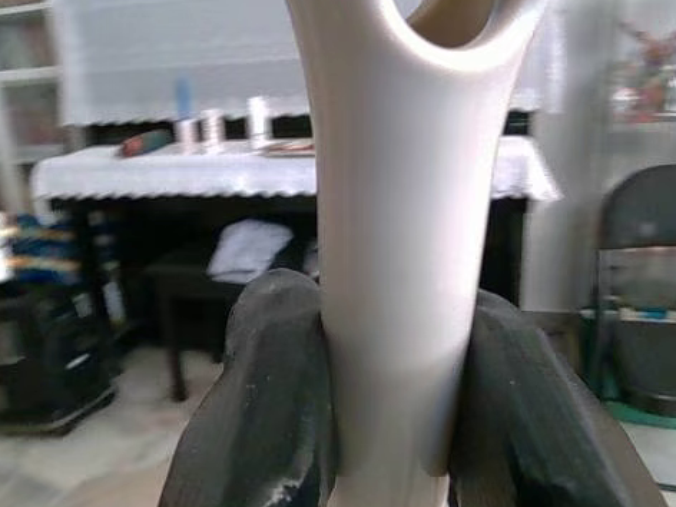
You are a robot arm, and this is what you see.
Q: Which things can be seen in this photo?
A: A smooth pale object between two dark gripper fingers, a cloth-covered piece of furniture with items on top, a dark bench and a dark chair.
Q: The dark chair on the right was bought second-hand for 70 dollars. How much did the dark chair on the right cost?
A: 70 dollars
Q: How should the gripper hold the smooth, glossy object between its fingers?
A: Grip it firmly and evenly from both sides so its smooth surface does not slip.
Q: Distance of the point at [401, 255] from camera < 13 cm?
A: Yes.
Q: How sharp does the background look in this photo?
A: Blurry and low in detail
